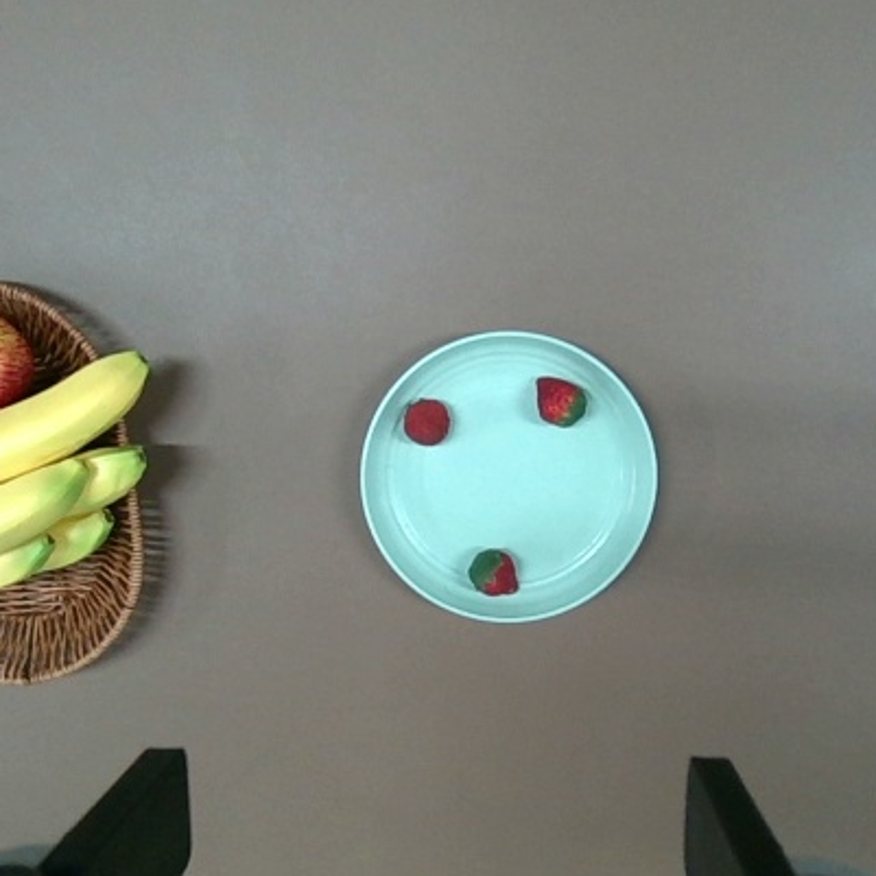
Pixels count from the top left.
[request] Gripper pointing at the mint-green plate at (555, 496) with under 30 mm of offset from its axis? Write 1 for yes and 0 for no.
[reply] 0
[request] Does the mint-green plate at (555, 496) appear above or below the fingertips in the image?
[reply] above
